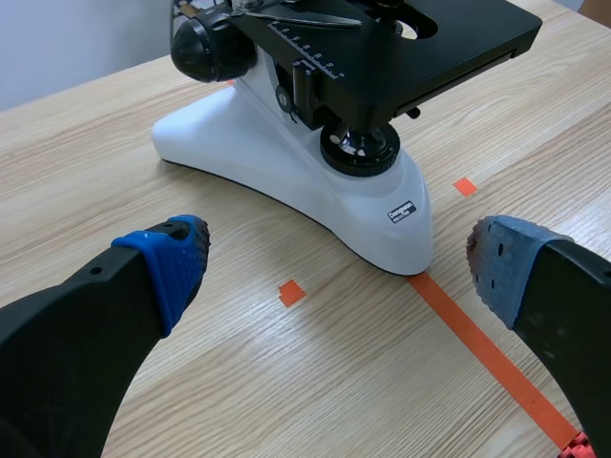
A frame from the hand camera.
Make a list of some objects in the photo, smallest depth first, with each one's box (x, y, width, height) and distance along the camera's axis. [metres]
orange tape: [407, 273, 171, 176], 0.267 m
orange tape: [279, 280, 27, 27], 0.320 m
orange tape: [453, 177, 24, 20], 0.387 m

